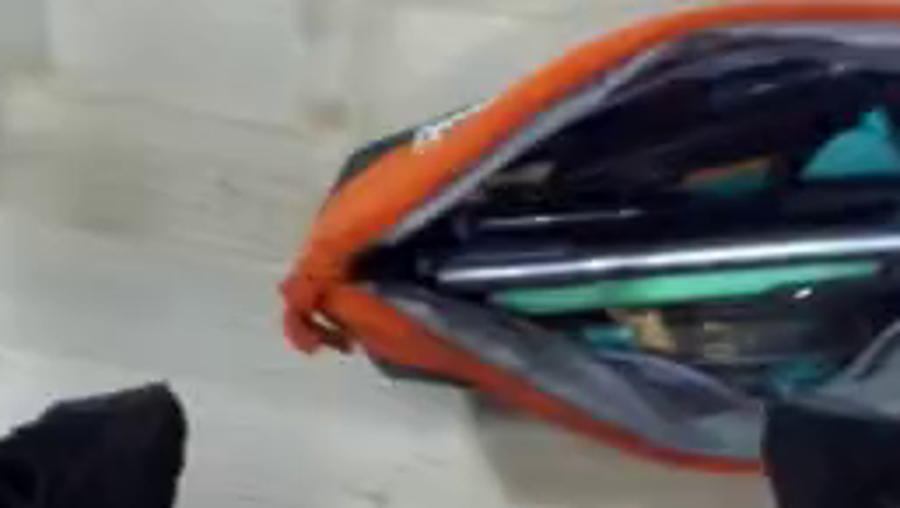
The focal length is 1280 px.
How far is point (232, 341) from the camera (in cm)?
44.4
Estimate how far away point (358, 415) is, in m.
0.437
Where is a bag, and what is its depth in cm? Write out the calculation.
Position in the image: (386, 215)
Opposite edges: (683, 10), (690, 466)
Size in pixels = sqrt((690 - 683)**2 + (466 - 10)**2) = 456 px
Physical size ~ 11.1 cm
Distance from the camera = focal length * physical size / size in pixels = 1280 * 11.1 / 456 = 31.2 cm
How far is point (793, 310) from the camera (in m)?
0.380
